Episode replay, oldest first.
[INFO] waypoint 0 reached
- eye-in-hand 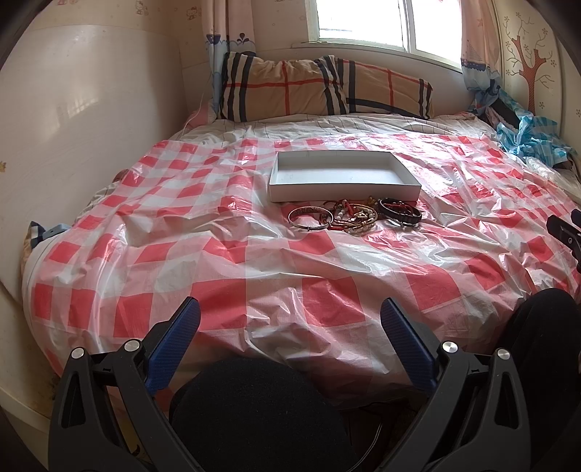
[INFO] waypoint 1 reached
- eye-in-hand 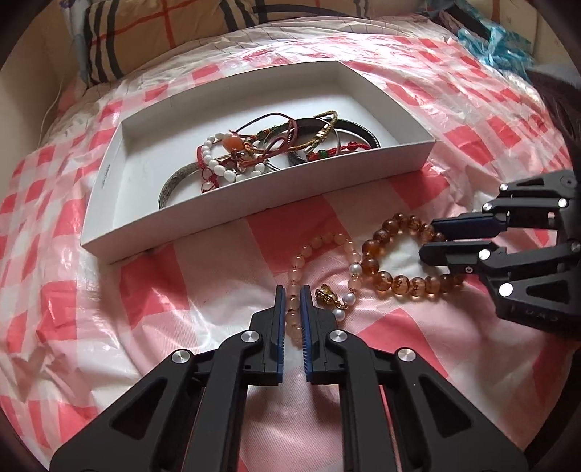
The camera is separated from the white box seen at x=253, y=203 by 14.3 centimeters.
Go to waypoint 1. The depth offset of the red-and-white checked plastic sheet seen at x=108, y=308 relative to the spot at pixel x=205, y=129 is -8.6 centimeters.
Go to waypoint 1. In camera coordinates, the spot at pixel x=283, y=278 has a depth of 12.9 centimeters.
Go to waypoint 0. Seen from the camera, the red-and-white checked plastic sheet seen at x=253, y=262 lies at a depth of 26.3 centimeters.
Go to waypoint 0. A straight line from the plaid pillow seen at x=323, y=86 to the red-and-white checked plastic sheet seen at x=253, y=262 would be 102.1 centimeters long.
